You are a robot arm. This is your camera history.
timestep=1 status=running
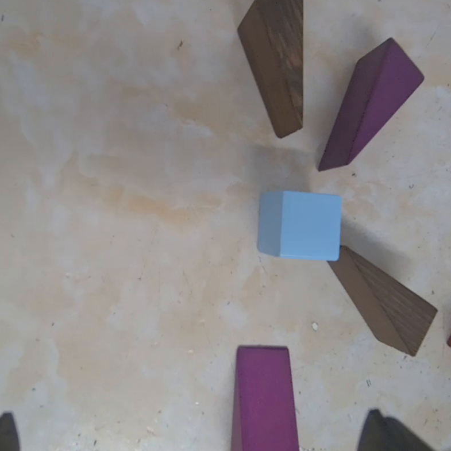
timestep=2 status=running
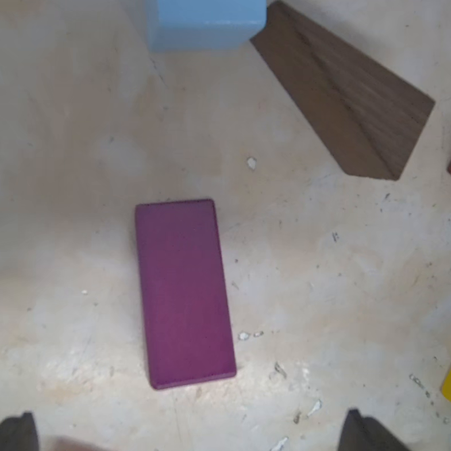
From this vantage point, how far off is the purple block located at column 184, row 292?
0.133 meters
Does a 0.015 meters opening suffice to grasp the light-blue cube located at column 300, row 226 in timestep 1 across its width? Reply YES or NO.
NO
